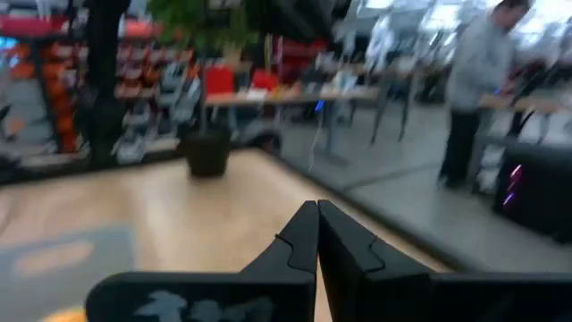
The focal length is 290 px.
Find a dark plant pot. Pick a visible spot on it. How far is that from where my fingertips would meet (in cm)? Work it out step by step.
Where the fingertips would meet: pixel (315, 212), depth ≈ 10.9 cm
Dark plant pot: pixel (206, 146), depth ≈ 55.3 cm
Ahead = object depth − fingertip depth = 55.3 − 10.9 = 44.4 cm
Right of the fingertips ≈ -16.7 cm
Down from the fingertips ≈ -5.1 cm
Total distance = √(ahead² + right² + down²) = √(44.4² + (-16.7)² + (-5.1)²) = 47.7 cm
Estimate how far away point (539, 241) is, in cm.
195.2
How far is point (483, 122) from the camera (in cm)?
248.0
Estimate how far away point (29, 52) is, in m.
2.146
